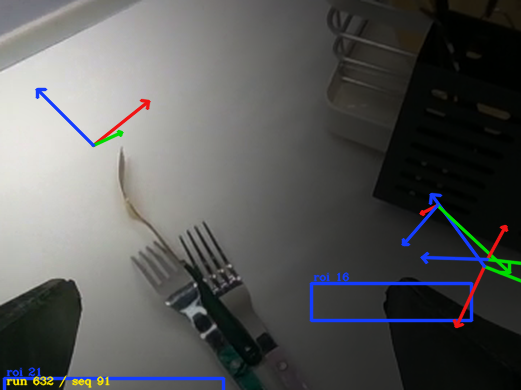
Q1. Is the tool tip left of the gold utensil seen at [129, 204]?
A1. no

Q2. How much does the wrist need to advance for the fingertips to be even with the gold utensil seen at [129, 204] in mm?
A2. approximately 196 millimeters

